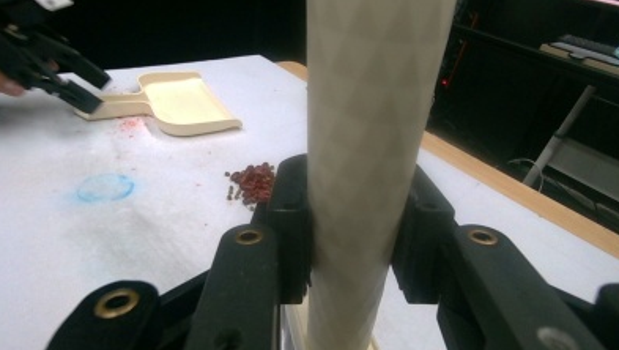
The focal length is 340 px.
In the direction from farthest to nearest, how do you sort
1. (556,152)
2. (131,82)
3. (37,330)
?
(556,152), (131,82), (37,330)

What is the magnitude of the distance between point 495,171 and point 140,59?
3.390 feet

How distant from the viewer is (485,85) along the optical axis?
1.742m

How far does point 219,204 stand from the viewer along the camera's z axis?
0.343 metres

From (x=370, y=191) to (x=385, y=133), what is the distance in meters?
0.014

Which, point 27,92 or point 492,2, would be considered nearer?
point 27,92

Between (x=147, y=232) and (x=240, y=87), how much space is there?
1.135ft

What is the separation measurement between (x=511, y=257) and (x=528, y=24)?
1976mm

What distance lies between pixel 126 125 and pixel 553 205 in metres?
0.582

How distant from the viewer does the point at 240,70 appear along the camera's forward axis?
645 millimetres

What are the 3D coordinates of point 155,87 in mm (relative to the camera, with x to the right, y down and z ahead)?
(-238, -135, 532)

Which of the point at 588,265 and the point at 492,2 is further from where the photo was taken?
the point at 492,2

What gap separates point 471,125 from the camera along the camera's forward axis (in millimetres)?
1856

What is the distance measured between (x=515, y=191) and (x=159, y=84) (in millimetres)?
562

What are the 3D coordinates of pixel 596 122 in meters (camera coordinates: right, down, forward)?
(1.138, -0.209, 1.319)

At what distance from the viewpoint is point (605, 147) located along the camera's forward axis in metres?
1.330

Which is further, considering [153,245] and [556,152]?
[556,152]

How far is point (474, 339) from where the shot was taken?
0.215 ft

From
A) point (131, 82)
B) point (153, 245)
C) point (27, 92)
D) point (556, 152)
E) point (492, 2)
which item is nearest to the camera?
point (153, 245)

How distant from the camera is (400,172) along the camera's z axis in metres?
0.073

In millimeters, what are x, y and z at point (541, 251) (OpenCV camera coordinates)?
(248, 82, 358)

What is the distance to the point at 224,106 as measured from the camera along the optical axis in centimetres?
50.9

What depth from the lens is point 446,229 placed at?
7.7cm
